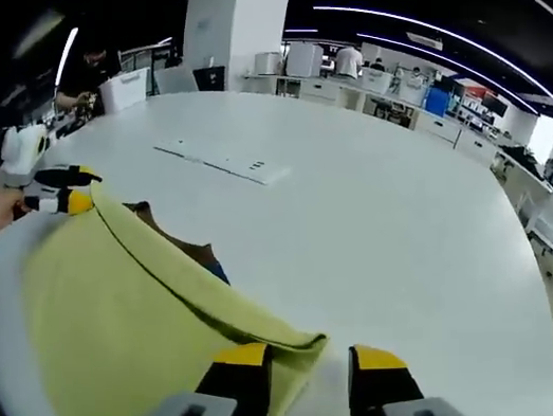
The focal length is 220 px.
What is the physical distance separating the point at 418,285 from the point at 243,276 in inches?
6.00

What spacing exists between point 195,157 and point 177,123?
283 millimetres

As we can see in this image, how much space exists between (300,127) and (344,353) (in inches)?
18.28

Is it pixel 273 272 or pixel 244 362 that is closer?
pixel 244 362

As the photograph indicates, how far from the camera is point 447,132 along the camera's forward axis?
141.1cm

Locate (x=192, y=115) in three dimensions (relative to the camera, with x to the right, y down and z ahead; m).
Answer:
(-0.251, -0.277, 0.590)

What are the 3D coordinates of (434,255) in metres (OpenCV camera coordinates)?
(0.165, 0.046, 0.188)

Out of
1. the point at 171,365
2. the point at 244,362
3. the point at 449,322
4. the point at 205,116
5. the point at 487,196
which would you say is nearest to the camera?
the point at 244,362

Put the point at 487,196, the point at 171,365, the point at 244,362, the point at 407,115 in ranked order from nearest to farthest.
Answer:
the point at 244,362, the point at 171,365, the point at 487,196, the point at 407,115

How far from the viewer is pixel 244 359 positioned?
8.1 centimetres

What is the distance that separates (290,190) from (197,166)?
0.150 m

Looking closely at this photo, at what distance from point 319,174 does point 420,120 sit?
1816mm

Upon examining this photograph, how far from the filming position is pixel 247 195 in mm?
258

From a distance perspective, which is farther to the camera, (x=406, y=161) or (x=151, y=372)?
(x=406, y=161)

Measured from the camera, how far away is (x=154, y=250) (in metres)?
0.170

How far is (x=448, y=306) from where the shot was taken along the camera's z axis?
13.8 cm

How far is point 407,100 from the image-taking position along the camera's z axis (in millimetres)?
1630

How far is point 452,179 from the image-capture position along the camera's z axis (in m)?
0.356

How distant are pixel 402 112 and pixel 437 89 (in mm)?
2511

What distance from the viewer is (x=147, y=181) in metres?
0.290

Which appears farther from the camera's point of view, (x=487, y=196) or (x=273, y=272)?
(x=487, y=196)

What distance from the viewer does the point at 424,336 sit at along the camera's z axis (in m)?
0.120

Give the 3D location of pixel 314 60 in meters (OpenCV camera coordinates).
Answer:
(0.321, -1.528, 1.905)
